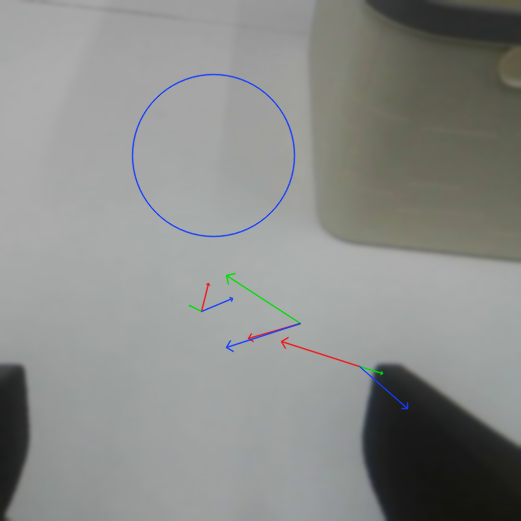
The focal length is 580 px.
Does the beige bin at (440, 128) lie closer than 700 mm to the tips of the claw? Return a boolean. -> true
